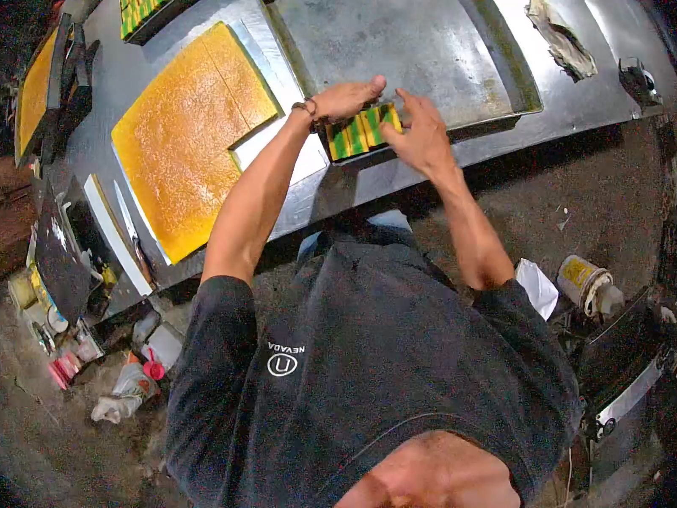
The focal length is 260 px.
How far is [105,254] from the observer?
0.593m

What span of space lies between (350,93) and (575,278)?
170.1 cm

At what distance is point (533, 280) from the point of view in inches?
47.24

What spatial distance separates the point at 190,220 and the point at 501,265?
0.597 meters

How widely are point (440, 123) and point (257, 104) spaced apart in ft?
1.085

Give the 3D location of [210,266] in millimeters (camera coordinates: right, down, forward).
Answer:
(-146, 14, 273)

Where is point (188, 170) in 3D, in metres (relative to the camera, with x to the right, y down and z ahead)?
(-0.317, -0.178, 0.466)

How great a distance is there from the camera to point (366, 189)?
49.6cm

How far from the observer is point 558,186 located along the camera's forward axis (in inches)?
44.66

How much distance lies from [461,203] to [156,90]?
0.660 meters

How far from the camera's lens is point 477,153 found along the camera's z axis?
45.1cm

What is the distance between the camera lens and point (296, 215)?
52.2 cm

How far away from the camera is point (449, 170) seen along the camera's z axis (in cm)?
31.9

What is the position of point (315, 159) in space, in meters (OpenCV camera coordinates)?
(-0.044, -0.184, 0.481)

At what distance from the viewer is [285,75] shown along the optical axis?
41.1cm

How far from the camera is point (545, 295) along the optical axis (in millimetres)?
1120

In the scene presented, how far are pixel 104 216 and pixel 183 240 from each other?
0.347m
